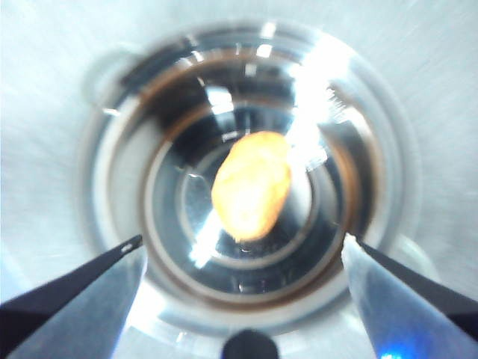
the pot near (98, 173) distance from viewpoint: 9.8 inches
range to the orange-brown potato near (252, 185): 10.2 inches
the orange-brown potato near (252, 185) width: 2.3 inches
the orange-brown potato near (252, 185) len: 3.6 inches
